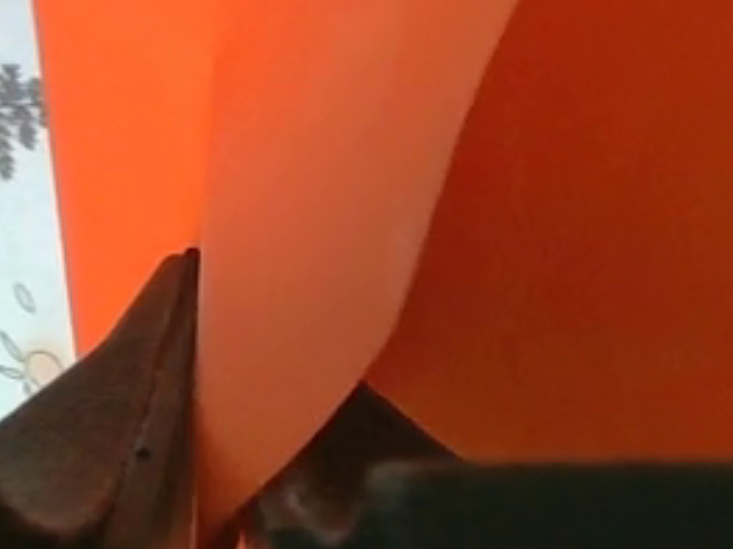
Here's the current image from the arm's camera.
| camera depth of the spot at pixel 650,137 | 15.0 centimeters |
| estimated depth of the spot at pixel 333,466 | 8.4 centimeters |
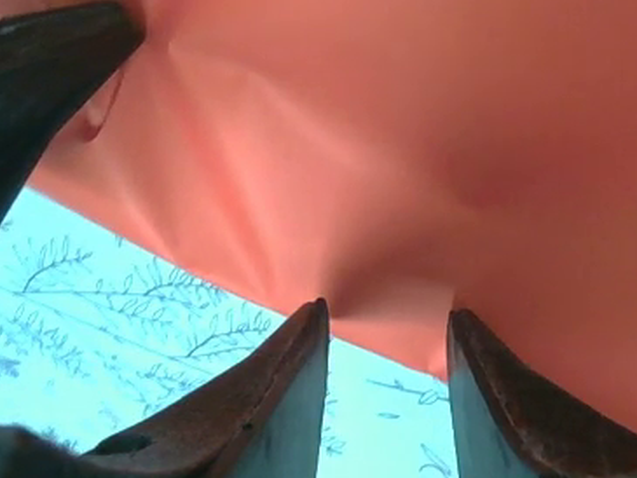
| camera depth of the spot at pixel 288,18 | 12.7 centimeters |
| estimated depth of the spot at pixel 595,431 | 7.8 centimeters |
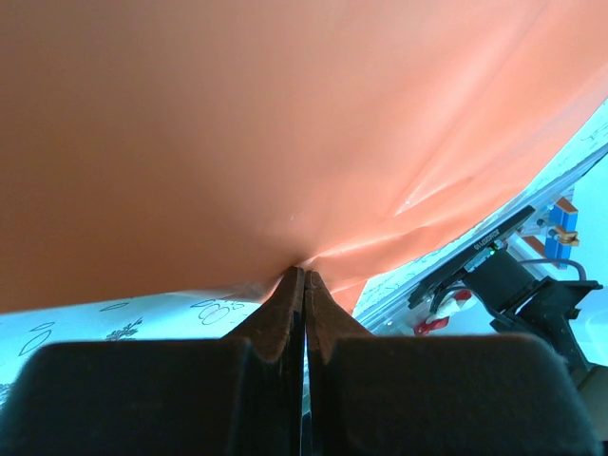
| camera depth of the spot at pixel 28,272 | 7.1 centimeters |
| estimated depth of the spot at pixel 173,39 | 5.6 centimeters |
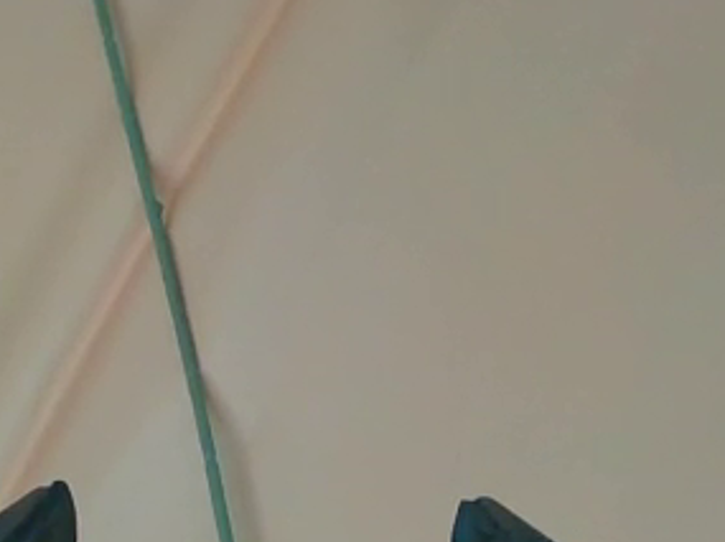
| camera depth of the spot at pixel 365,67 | 34.1 centimeters |
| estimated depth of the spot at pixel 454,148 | 33.2 centimeters |
